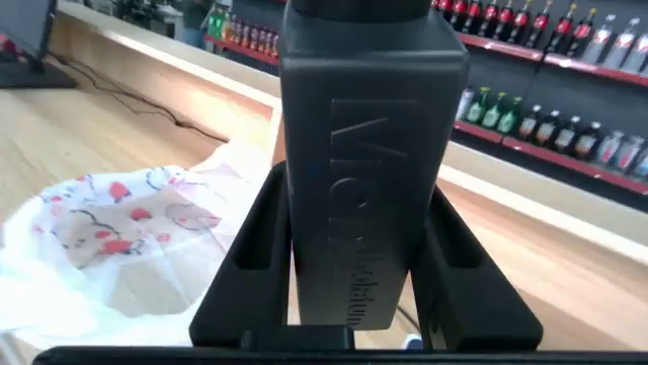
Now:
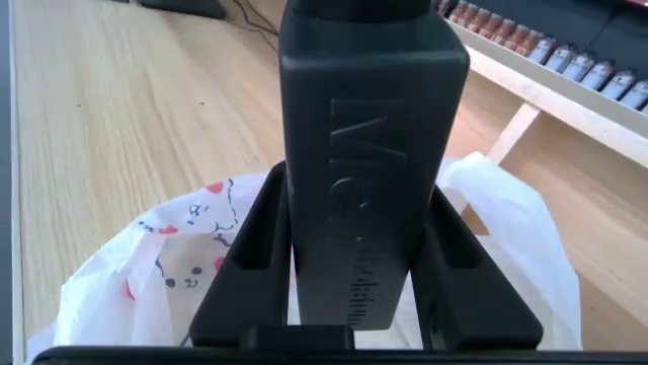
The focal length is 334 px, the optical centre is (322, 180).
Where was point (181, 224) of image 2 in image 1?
[59, 191]
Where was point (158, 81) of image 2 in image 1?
[23, 142]
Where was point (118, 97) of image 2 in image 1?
out of view
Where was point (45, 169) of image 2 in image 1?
out of view
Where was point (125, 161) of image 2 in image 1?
[10, 194]
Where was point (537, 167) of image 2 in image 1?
hidden
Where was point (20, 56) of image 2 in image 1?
out of view
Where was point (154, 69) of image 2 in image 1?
[17, 135]
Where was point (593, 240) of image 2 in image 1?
hidden
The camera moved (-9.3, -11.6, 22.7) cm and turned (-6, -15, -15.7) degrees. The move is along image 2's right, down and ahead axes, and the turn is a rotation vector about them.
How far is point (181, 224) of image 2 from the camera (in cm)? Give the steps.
In image 1: (59, 191)
Lens distortion: small
Corrected for the turn = (59, 191) rotated by (6, 15, 15.7) degrees = (186, 106)
Shift in y = 106 - 224 = -118 px
Pixels from centre = 106 - 180 = -74 px
Depth = (focal length * move down - pixels from centre * move ahead) / shift = (334 * (-11.6) - (-74) * 22.7) / (-118) = (-3874.4 - (-1679.8)) / (-118) = -2194.6 / (-118) = 18.6 cm
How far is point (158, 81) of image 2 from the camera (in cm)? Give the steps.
In image 1: (23, 142)
Lens distortion: small
Corrected for the turn = (23, 142) rotated by (6, 15, 15.7) degrees = (168, 57)
Shift in y = 57 - 81 = -24 px
Pixels from centre = 57 - 180 = -123 px
Depth = (focal length * move down - pixels from centre * move ahead) / shift = (334 * (-11.6) - (-123) * 22.7) / (-24) = (-3874.4 - (-2792.1)) / (-24) = -1082.3 / (-24) = 45.1 cm
